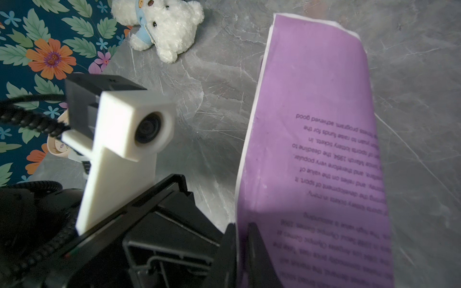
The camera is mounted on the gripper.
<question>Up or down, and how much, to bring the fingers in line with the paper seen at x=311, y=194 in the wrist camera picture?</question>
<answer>Up: 2.0 cm</answer>
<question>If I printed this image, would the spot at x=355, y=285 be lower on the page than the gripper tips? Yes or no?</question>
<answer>Yes</answer>
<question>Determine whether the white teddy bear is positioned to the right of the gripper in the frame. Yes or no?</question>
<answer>No</answer>
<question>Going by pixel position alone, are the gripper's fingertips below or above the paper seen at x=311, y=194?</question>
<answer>Below</answer>
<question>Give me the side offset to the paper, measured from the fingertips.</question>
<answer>Right: 4.2 cm</answer>
